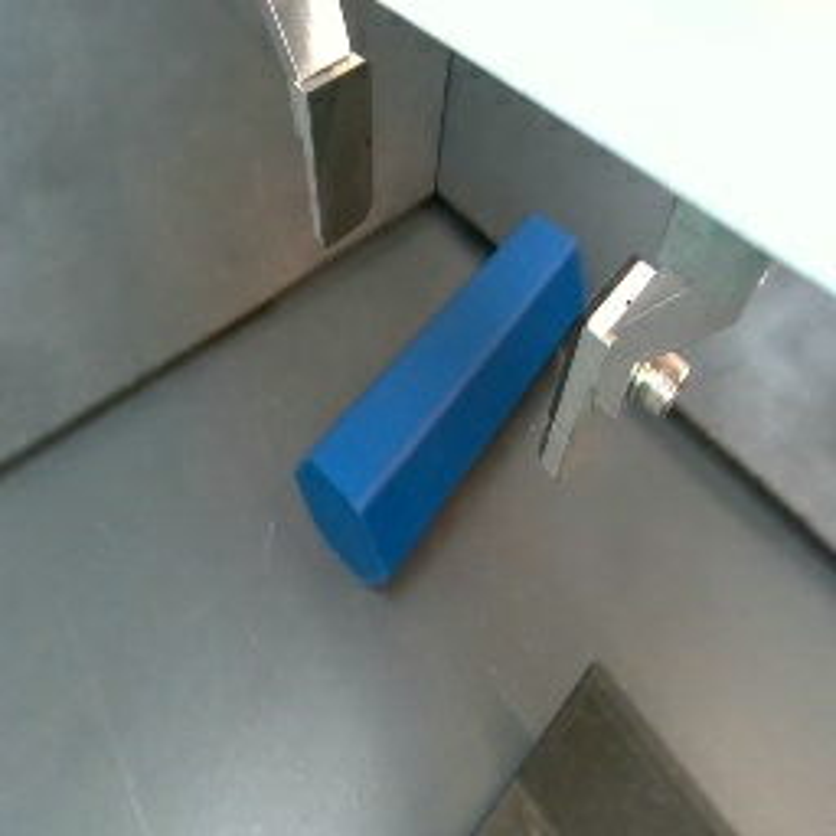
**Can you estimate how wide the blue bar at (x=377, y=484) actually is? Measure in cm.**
4.6cm

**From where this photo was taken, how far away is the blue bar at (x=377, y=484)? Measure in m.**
0.177m

